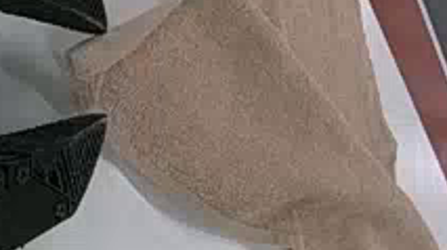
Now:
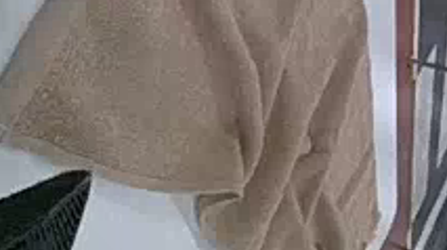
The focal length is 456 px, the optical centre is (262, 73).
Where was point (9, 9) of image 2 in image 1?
out of view
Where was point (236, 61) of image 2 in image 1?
out of view
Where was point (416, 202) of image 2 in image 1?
out of view
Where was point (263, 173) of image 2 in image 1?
out of view
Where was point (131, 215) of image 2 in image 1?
out of view
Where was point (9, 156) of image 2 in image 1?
out of view
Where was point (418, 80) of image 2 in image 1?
out of view
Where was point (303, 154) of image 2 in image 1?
out of view
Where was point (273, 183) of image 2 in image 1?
out of view
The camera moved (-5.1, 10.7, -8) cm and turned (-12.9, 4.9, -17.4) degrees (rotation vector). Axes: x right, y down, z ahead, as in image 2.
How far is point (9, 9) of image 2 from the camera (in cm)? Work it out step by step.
In image 1: out of view, so can't triangulate
Estimated depth ≈ 22.3 cm
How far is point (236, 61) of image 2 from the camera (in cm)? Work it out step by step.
In image 1: out of view, so can't triangulate
Estimated depth ≈ 34.2 cm
